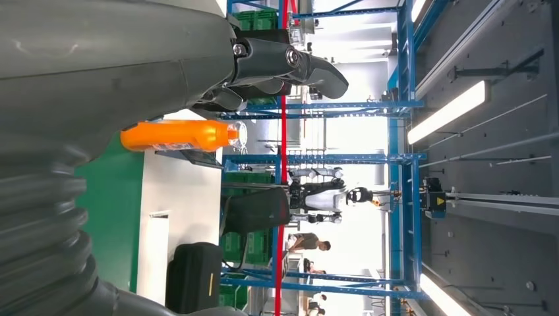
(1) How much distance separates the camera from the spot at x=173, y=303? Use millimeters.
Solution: I'd estimate 987 mm.
